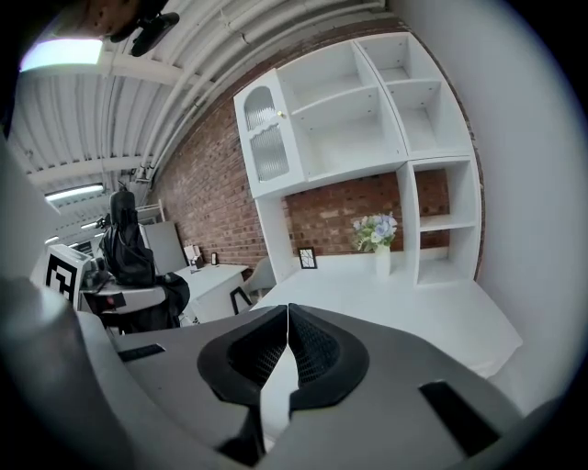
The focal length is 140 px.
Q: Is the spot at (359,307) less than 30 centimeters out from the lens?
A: No.
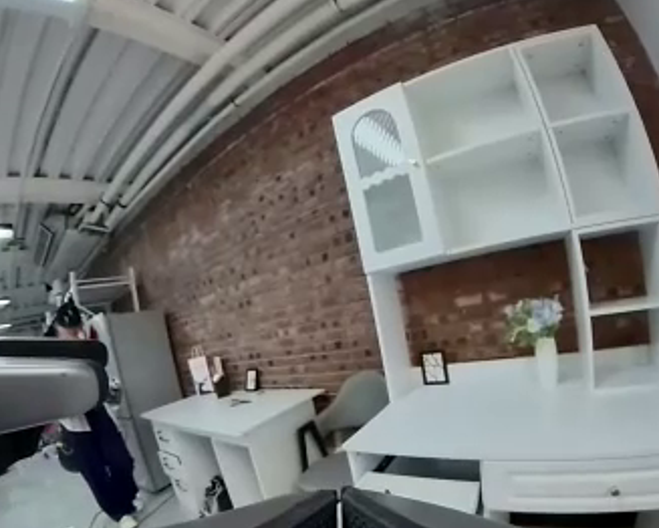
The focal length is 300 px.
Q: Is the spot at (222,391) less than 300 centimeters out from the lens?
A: Yes.
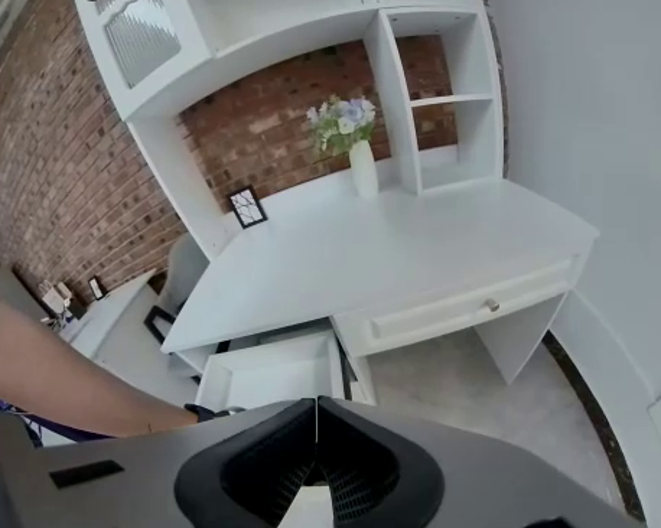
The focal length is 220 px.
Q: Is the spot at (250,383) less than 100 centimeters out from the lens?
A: Yes.
